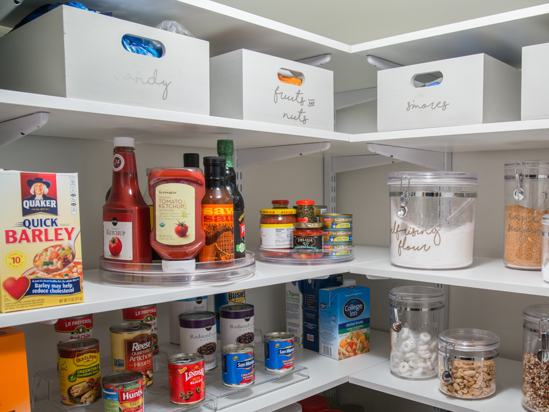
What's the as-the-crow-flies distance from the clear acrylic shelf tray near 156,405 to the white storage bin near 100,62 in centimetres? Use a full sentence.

The segment joining the clear acrylic shelf tray near 156,405 and the white storage bin near 100,62 has a length of 57.2 cm.

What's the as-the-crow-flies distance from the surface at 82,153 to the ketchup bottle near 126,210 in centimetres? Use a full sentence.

The segment joining the surface at 82,153 and the ketchup bottle near 126,210 has a length of 26.9 cm.

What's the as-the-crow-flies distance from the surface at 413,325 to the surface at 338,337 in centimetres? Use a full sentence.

The segment joining the surface at 413,325 and the surface at 338,337 has a length of 19.5 cm.

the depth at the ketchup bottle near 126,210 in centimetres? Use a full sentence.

Seen from the camera, the ketchup bottle near 126,210 lies at a depth of 104.6 cm.

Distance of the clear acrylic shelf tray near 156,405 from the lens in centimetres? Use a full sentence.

The image puts the clear acrylic shelf tray near 156,405 at a depth of 111.6 cm.

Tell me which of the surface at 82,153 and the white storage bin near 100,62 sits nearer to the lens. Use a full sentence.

From the camera's viewpoint, the closer of the surface at 82,153 and the white storage bin near 100,62 is the white storage bin near 100,62.

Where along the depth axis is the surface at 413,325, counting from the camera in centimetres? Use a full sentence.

Relative to the camera, the surface at 413,325 sits at a depth of 136.8 cm.

